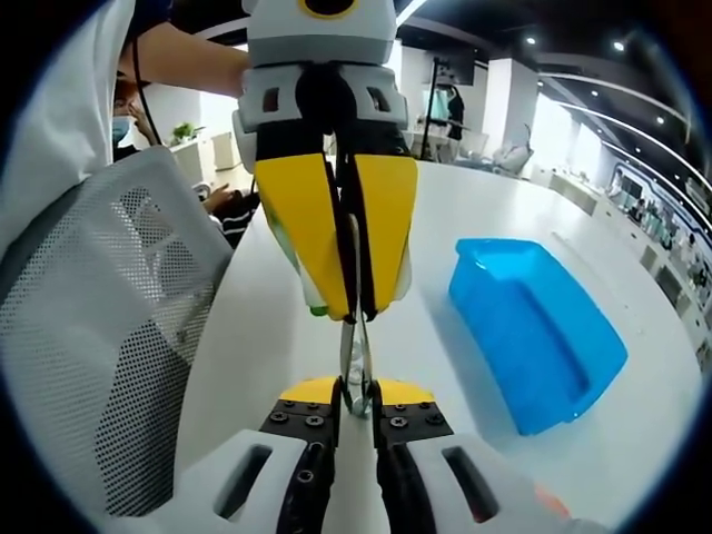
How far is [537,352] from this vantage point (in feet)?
0.337

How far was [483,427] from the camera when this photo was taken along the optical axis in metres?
0.112

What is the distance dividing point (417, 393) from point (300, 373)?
0.280 ft

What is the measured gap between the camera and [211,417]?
10.7 centimetres

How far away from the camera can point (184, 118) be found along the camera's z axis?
2539mm

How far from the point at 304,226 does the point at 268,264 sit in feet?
0.626

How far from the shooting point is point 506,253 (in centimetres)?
20.1

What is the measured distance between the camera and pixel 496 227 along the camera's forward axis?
0.340m

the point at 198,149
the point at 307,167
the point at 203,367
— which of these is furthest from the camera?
the point at 198,149

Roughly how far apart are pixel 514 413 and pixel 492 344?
0.056m

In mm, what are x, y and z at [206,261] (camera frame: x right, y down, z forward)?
(-162, -11, 214)

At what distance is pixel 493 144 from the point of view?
3.062 meters

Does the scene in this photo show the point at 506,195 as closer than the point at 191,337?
No

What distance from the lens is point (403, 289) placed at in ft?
0.213

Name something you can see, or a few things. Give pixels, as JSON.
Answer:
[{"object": "grey mesh chair", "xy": [101, 335]}]

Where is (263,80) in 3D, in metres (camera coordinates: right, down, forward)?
(-0.043, -0.087, 0.074)

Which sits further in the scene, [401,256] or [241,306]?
[241,306]
